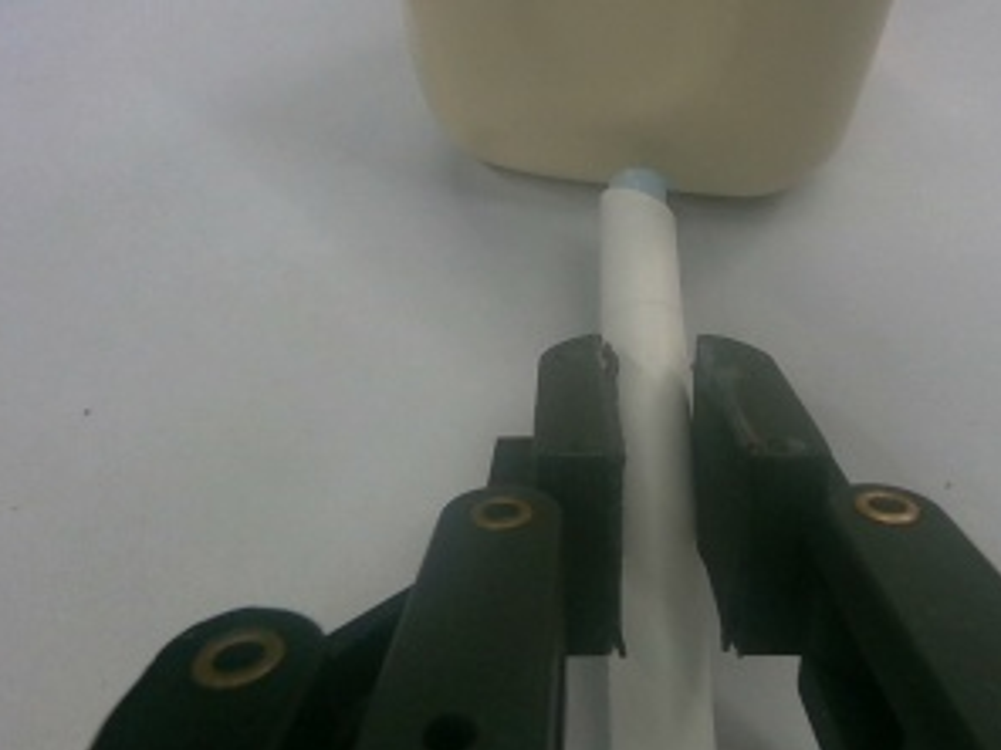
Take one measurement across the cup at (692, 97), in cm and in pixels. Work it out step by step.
Actual span ≈ 7.6 cm
Edge pixels: (427, 97), (857, 97)
Span in the image = 857 - 427 = 430 px
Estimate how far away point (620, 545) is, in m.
0.080
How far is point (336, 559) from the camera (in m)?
0.113
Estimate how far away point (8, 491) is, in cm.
11.8
